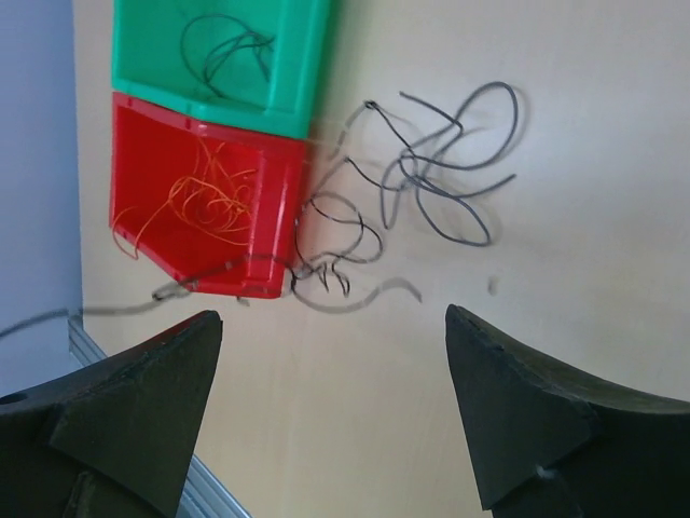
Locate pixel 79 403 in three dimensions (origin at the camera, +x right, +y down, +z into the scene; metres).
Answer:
(-0.046, 0.024, 0.072)

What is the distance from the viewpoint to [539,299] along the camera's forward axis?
8.82 inches

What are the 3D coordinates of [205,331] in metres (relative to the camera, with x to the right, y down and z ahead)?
(-0.044, 0.021, 0.131)

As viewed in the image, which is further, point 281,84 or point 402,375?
point 402,375

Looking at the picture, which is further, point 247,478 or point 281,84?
point 247,478

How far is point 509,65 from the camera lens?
0.218 meters

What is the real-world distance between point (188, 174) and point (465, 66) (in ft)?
0.899

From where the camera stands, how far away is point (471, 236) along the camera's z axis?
24.4 centimetres

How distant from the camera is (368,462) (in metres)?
0.322

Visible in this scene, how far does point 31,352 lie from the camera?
0.733 meters

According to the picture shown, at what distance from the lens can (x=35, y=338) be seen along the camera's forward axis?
0.728 meters

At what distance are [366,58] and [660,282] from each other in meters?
0.208

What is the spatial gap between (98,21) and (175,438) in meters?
0.597

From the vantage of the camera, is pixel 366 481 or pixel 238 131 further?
pixel 366 481

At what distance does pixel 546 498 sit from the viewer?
7.5cm

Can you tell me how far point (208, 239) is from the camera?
0.376 metres

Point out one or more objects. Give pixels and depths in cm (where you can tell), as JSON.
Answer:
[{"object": "red bin", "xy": [258, 232], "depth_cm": 30.4}, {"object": "dark wires", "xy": [431, 162]}, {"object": "green bin", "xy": [292, 65], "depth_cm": 26.4}, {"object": "dark wire", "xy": [221, 49]}]

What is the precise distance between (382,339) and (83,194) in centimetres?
56.1
